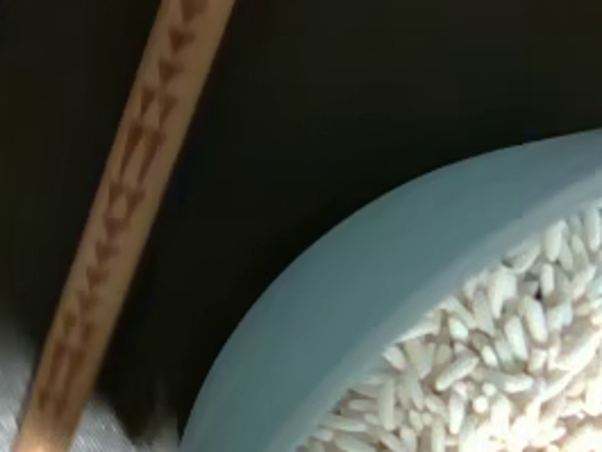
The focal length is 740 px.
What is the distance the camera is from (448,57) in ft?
0.319

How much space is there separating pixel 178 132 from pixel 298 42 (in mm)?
19

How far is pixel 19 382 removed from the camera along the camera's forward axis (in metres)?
0.095

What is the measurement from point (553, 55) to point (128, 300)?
62mm

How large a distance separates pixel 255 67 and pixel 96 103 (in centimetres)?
2.0

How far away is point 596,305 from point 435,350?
0.021 metres

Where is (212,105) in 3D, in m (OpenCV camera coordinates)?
(-0.011, -0.015, 0.091)

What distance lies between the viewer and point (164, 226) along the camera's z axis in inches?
3.70

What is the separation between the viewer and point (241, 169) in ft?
0.310

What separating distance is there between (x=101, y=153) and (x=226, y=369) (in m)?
0.031

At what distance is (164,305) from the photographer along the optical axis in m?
0.097

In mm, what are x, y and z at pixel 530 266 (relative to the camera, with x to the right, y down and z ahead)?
(28, 5, 100)

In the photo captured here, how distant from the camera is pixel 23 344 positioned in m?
0.094

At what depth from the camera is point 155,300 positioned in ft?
0.316

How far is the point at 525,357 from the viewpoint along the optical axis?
10.0 cm

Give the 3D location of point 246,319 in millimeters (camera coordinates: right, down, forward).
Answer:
(-7, 12, 98)

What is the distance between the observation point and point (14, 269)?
0.090 metres

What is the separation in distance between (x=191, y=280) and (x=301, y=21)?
35 millimetres
